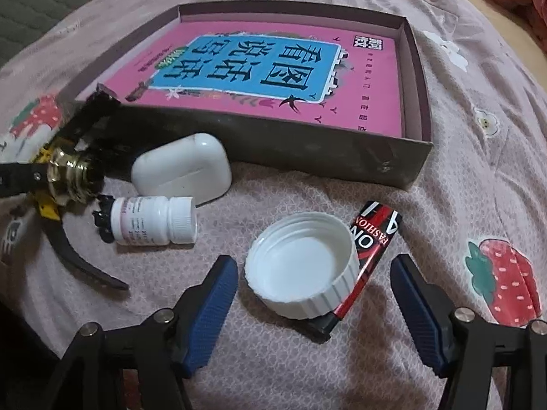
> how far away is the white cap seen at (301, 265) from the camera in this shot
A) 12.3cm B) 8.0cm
A
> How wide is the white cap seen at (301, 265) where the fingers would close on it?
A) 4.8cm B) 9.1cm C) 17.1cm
A
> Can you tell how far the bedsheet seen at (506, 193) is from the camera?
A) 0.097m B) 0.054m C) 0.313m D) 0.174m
D
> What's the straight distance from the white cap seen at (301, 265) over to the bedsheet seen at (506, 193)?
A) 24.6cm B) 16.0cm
B
